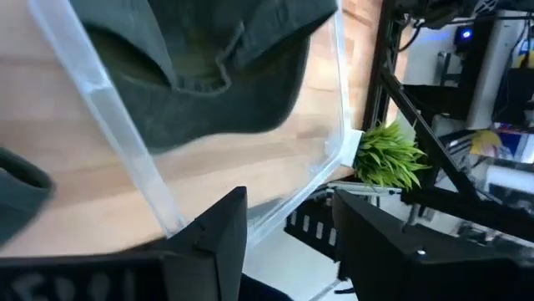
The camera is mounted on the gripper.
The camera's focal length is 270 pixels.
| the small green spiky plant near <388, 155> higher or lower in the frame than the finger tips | Higher. |
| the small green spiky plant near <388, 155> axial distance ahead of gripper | 37.8 centimetres. |
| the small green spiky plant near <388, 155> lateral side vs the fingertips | Right. |
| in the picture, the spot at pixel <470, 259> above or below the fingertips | Below. |
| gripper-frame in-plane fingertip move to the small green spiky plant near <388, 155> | Right 21.1 centimetres / down 12.0 centimetres. |
